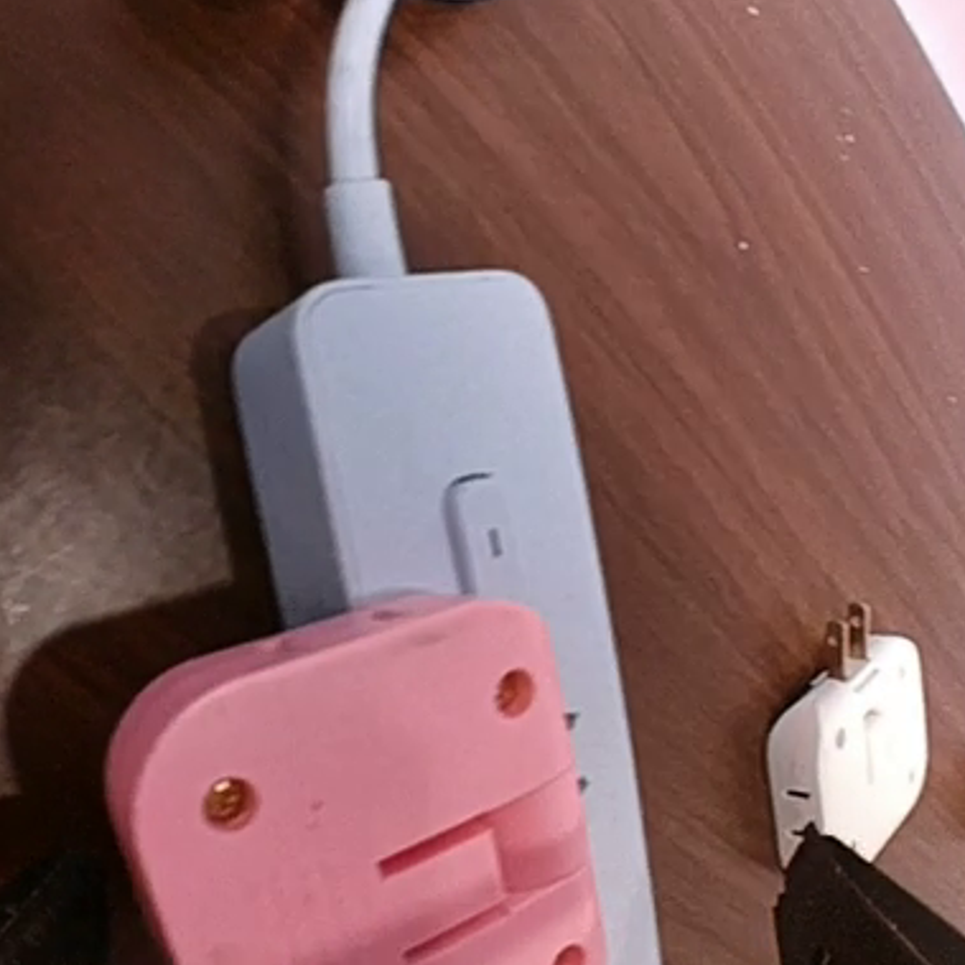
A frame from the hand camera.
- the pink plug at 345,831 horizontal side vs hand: left
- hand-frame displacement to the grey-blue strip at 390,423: left 7 mm; up 44 mm; forward 41 mm
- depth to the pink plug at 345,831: 85 mm
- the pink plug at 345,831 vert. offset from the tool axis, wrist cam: up 15 mm
